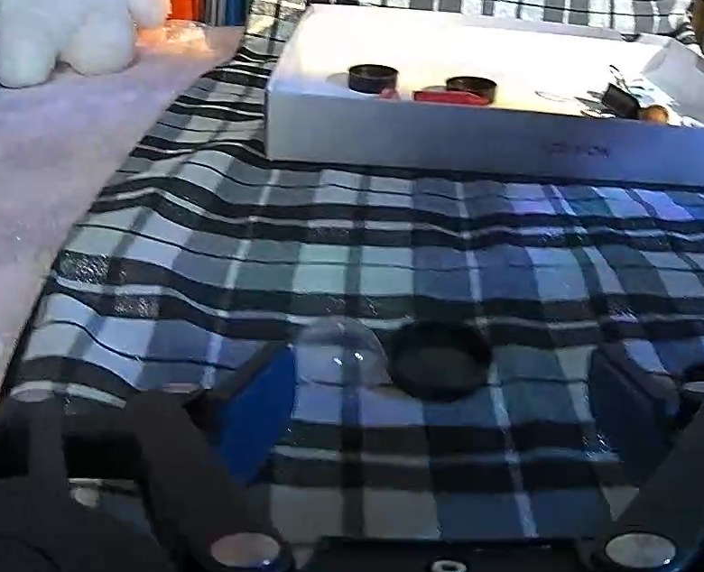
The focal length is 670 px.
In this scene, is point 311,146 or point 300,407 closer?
point 300,407

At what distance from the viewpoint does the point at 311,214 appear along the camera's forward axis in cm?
28.5

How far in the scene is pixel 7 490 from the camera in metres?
0.071

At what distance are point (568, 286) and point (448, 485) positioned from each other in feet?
0.344

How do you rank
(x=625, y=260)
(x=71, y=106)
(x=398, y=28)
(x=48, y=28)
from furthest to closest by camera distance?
(x=398, y=28) → (x=48, y=28) → (x=71, y=106) → (x=625, y=260)

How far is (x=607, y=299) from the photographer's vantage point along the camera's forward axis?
0.235 metres

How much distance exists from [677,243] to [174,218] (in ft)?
0.702

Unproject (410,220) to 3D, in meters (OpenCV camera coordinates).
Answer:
(0.024, -0.028, 0.283)

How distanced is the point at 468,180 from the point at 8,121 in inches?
10.98

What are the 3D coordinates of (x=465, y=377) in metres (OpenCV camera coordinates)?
(0.034, 0.029, 0.205)

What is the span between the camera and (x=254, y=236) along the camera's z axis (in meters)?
0.270

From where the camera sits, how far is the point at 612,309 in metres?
0.231

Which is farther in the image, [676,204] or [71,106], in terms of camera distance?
[71,106]

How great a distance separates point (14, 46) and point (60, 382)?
0.346m

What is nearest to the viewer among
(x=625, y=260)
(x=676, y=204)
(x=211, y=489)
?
(x=211, y=489)

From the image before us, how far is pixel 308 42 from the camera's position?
453 mm

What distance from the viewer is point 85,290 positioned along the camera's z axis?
229 mm

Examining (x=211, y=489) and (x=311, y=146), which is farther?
(x=311, y=146)

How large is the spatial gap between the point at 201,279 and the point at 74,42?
1.007 feet

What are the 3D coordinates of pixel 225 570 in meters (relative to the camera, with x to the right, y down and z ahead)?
(-0.013, 0.028, 0.062)

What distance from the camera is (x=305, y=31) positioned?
17.91 inches

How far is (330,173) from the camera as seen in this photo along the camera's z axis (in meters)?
0.315

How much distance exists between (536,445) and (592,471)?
1.8 cm
